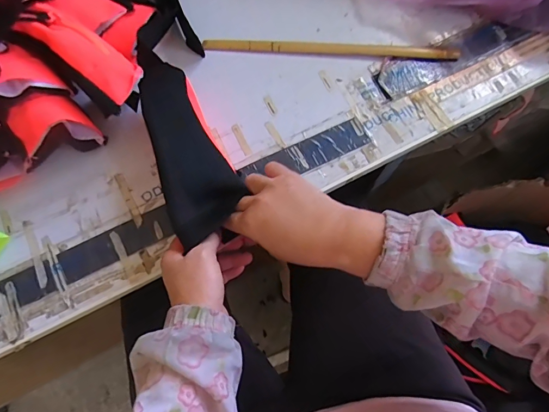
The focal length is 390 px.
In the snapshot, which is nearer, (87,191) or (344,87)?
(87,191)

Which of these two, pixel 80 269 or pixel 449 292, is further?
pixel 80 269

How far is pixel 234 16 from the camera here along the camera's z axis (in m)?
0.547

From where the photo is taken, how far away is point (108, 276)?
0.430 meters

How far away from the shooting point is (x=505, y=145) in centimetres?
109.6

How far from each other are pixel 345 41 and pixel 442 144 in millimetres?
362

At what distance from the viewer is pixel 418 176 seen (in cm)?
124.5

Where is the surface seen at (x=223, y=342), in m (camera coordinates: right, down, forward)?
(-0.043, 0.117, 0.329)

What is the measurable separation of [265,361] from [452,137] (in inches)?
22.01

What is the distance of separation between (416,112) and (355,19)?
0.159m

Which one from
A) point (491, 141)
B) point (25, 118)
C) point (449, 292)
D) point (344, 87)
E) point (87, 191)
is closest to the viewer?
point (449, 292)

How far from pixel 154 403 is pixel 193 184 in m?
0.210

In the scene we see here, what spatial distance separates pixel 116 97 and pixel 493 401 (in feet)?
2.592

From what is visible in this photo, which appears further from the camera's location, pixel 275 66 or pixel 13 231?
pixel 275 66

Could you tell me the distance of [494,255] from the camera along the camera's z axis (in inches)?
11.63

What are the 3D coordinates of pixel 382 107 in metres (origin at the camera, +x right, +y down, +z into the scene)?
(0.138, -0.126, 0.496)

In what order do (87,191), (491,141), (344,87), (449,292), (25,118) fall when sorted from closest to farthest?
(449,292) → (25,118) → (87,191) → (344,87) → (491,141)

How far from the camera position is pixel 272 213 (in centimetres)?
35.1

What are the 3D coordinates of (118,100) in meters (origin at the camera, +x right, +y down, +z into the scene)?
(-0.168, -0.114, 0.411)

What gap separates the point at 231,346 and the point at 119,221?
0.209 metres

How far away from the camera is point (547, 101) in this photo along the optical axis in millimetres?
1070

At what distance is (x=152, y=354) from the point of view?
1.013ft

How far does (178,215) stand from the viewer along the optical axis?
388 mm
